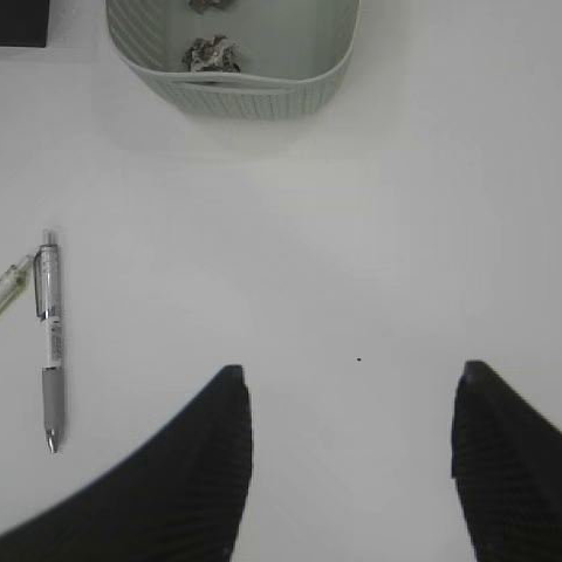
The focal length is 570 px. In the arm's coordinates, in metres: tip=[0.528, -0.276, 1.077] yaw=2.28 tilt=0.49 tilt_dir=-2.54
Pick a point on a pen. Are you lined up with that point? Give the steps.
Pen: at (47, 258)
Going straight down, the gripper lands at: (320, 320)
Offset right in the image ≈ -0.188 m
Offset up in the image ≈ 0.045 m
Image right, in the arm's axes = (cos(yaw), sin(yaw)) = (cos(2.28), sin(2.28)) = (-0.651, 0.759)
Image up, in the arm's axes = (-sin(yaw), cos(yaw)) = (-0.759, -0.651)
Move = offset right × image right + offset up × image up = -0.188 × (-0.651, 0.759) + 0.045 × (-0.759, -0.651) = (0.088, -0.172) m
New position = tip + move = (0.528, -0.276) + (0.088, -0.172) = (0.616, -0.448) m
Length of the move = √(0.088² + (-0.172)²) = 0.193 m
Lined up (within 0.02 m)? 0.193 ≥ 0.02, so no
